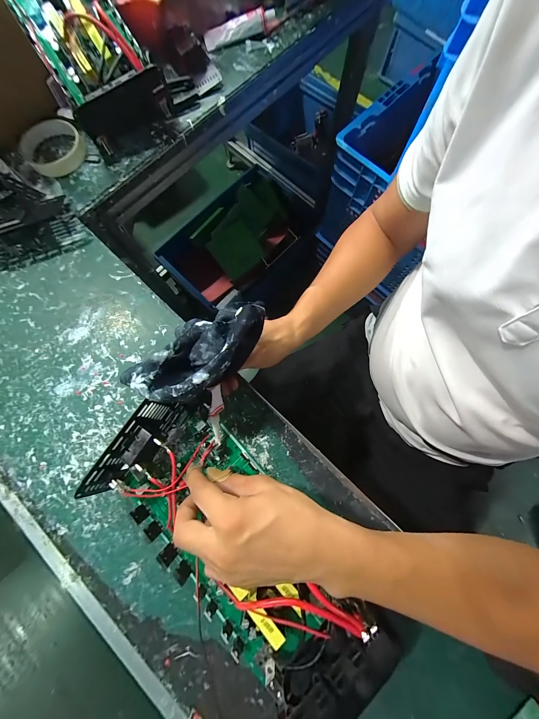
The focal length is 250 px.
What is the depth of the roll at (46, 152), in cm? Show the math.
Edge pixels: (18, 148), (86, 148)
Real span ≈ 10.1 cm
Span in pixels = 86 - 18 = 68 px
Depth = focal length × real span / span in pixels = 250 × 10.1 / 68 = 37.1 cm
